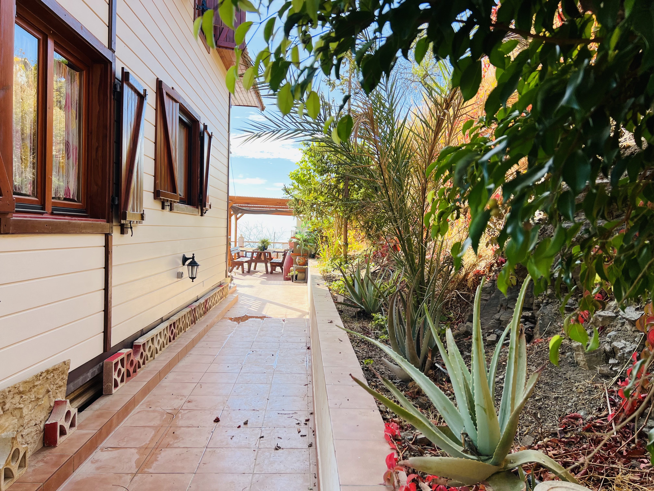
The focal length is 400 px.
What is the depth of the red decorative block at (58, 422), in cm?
217.2
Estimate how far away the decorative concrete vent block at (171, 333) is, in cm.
408.2
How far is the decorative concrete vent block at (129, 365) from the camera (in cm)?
305.1
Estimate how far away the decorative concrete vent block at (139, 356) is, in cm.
320.5
